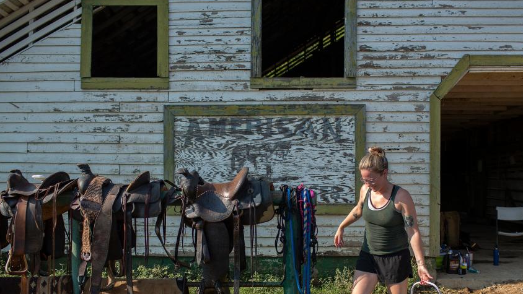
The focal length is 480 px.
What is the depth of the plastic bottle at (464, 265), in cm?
701.6
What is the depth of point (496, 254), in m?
7.734
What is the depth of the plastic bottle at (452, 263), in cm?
704.7
